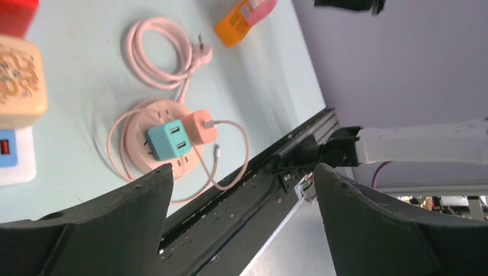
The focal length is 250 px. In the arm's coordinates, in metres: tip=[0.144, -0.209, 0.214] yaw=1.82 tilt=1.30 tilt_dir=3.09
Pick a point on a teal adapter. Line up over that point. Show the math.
Teal adapter: at (169, 141)
Where the gripper would land: (114, 190)
Gap right in the image ≈ 0.023 m
Gap up in the image ≈ 0.050 m
Image right, in the arm's axes = (cos(yaw), sin(yaw)) = (cos(1.82), sin(1.82)) = (-0.247, 0.969)
Image up, in the arm's axes = (-sin(yaw), cos(yaw)) = (-0.969, -0.247)
Move = gap right * image right + gap up * image up = 0.023 * (-0.247, 0.969) + 0.050 * (-0.969, -0.247) = (-0.054, 0.010) m
Target = tip + move = (0.144, -0.209) + (-0.054, 0.010) = (0.090, -0.199) m
Distance to move = sqrt((-0.054)^2 + 0.010^2) = 0.055 m
Lined up before moving (within 0.02 m)? 0.055 >= 0.02, so no
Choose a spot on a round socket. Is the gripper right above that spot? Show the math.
Round socket: at (151, 114)
Where the gripper would land: (114, 190)
Gap right in the image ≈ 0.018 m
Gap up in the image ≈ 0.092 m
Image right, in the arm's axes = (cos(yaw), sin(yaw)) = (cos(1.82), sin(1.82)) = (-0.247, 0.969)
Image up, in the arm's axes = (-sin(yaw), cos(yaw)) = (-0.969, -0.247)
Move = gap right * image right + gap up * image up = 0.018 * (-0.247, 0.969) + 0.092 * (-0.969, -0.247) = (-0.094, -0.005) m
Target = tip + move = (0.144, -0.209) + (-0.094, -0.005) = (0.050, -0.214) m
Distance to move = sqrt((-0.094)^2 + (-0.005)^2) = 0.094 m
Lined up (within 0.02 m)? 0.094 >= 0.02, so no
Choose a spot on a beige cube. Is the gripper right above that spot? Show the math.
Beige cube: at (19, 81)
Where the gripper would land: (114, 190)
Gap right in the image ≈ -0.105 m
Gap up in the image ≈ 0.063 m
Image right, in the arm's axes = (cos(yaw), sin(yaw)) = (cos(1.82), sin(1.82)) = (-0.247, 0.969)
Image up, in the arm's axes = (-sin(yaw), cos(yaw)) = (-0.969, -0.247)
Move = gap right * image right + gap up * image up = -0.105 * (-0.247, 0.969) + 0.063 * (-0.969, -0.247) = (-0.035, -0.117) m
Target = tip + move = (0.144, -0.209) + (-0.035, -0.117) = (0.109, -0.326) m
Distance to move = sqrt((-0.035)^2 + (-0.117)^2) = 0.122 m
Lined up (within 0.02 m)? 0.122 >= 0.02, so no
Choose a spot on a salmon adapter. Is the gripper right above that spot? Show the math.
Salmon adapter: at (202, 127)
Where the gripper would land: (114, 190)
Gap right in the image ≈ 0.066 m
Gap up in the image ≈ 0.078 m
Image right, in the arm's axes = (cos(yaw), sin(yaw)) = (cos(1.82), sin(1.82)) = (-0.247, 0.969)
Image up, in the arm's axes = (-sin(yaw), cos(yaw)) = (-0.969, -0.247)
Move = gap right * image right + gap up * image up = 0.066 * (-0.247, 0.969) + 0.078 * (-0.969, -0.247) = (-0.092, 0.045) m
Target = tip + move = (0.144, -0.209) + (-0.092, 0.045) = (0.052, -0.164) m
Distance to move = sqrt((-0.092)^2 + 0.045^2) = 0.102 m
Lined up (within 0.02 m)? 0.102 >= 0.02, so no
